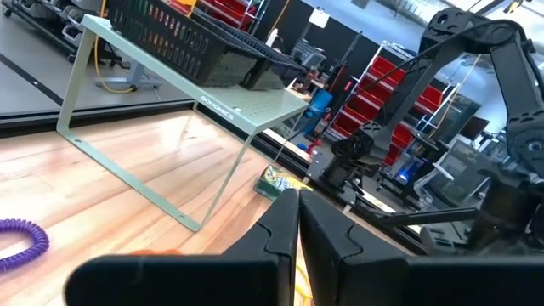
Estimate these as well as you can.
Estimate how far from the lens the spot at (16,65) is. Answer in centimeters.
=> 192 cm
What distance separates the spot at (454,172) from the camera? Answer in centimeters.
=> 312 cm
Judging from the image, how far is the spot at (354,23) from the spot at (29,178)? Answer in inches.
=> 167 in
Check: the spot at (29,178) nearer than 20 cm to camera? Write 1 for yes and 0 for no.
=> 0
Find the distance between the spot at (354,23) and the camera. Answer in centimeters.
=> 384 cm
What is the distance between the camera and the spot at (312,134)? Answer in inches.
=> 147 in
